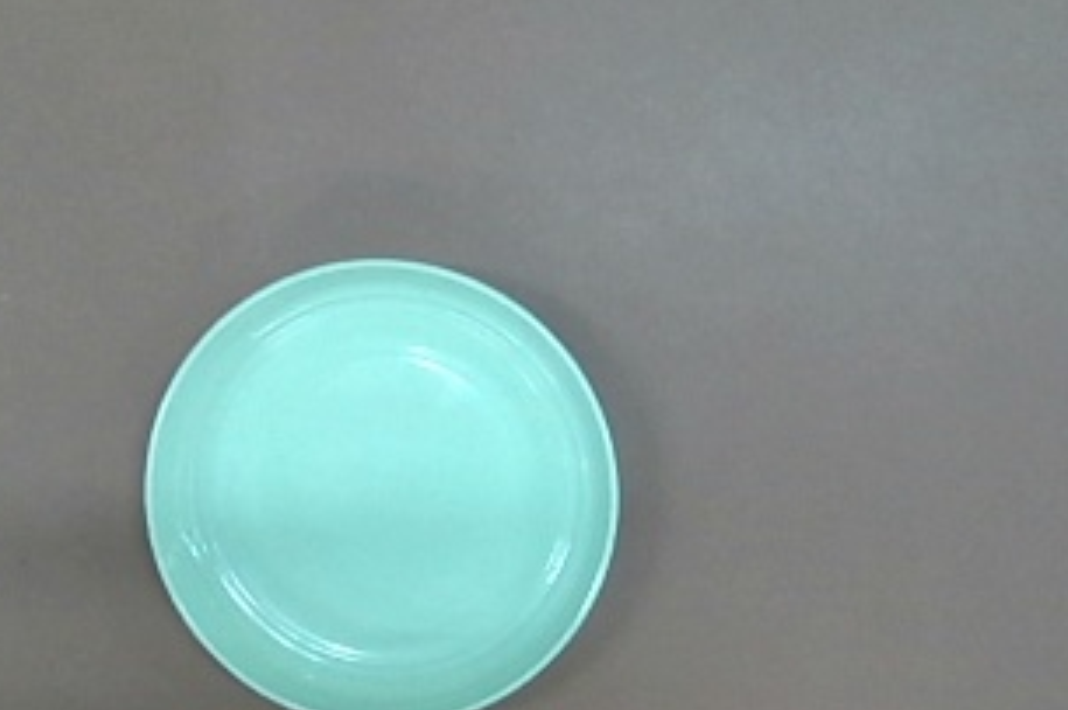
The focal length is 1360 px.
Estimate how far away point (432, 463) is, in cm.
58.6
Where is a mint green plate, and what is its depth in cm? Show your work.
Location: (379, 491)
Endpoints: (148, 493), (618, 493)
Size in the image = 618 - 148 = 470 px
Physical size ≈ 19.7 cm
Distance from the camera = focal length · physical size / size in the image = 1360 · 19.7 / 470 = 57.0 cm
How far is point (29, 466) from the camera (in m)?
0.59
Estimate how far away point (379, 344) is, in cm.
57.8
